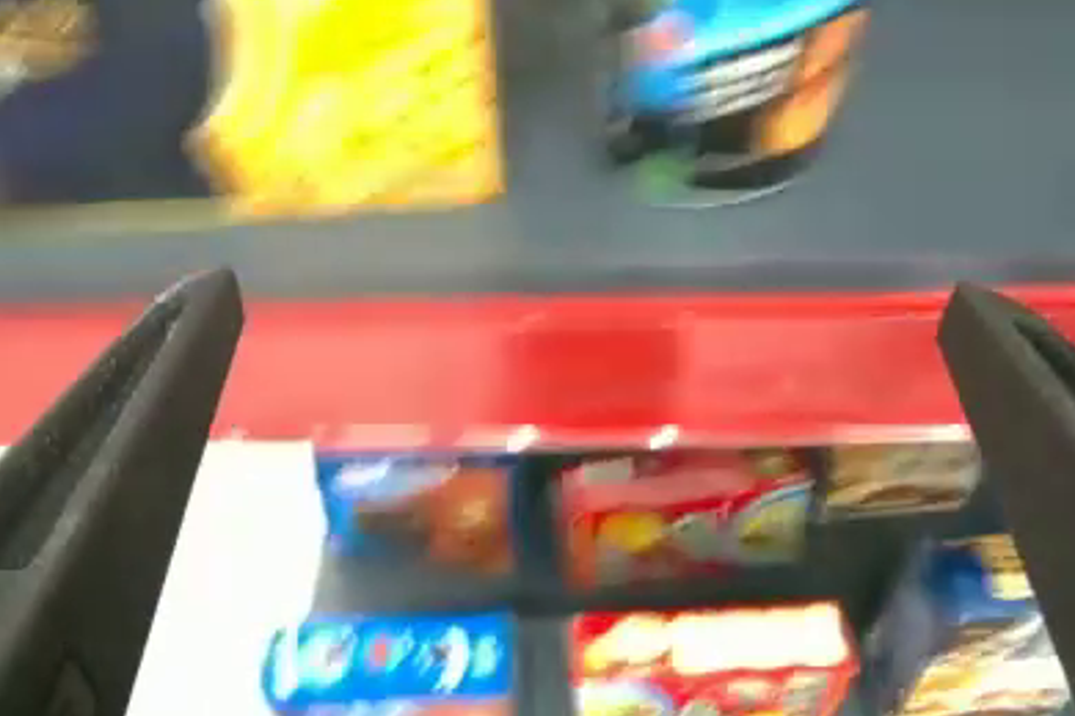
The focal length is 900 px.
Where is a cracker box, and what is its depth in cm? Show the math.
Pixel: (704, 673)
Opposite edges: (575, 679), (856, 667)
Span in pixels = √((856 - 575)² + (679 - 667)²) = 281 px
Actual span ≈ 14.4 cm
Distance from the camera = focal length × actual span / span in pixels = 900 × 14.4 / 281 = 46.1 cm
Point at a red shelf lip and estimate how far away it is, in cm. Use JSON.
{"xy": [492, 373], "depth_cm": 23.2}
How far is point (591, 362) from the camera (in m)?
0.23
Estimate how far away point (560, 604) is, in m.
0.56
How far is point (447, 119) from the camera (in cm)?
22.7
